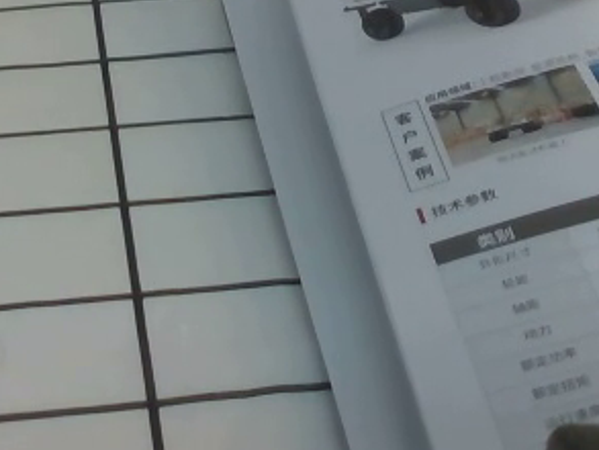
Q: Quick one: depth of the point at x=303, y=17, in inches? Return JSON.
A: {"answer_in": 16.7}
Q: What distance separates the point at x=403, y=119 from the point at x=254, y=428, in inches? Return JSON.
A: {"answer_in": 4.3}
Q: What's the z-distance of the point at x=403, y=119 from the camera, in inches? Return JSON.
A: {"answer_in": 14.9}
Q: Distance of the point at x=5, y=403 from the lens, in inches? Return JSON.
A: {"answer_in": 12.7}
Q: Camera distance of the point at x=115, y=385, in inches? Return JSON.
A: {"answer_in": 13.0}
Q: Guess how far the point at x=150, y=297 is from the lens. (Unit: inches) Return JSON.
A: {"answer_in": 14.0}
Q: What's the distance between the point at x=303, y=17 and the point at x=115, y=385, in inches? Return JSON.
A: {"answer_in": 6.2}
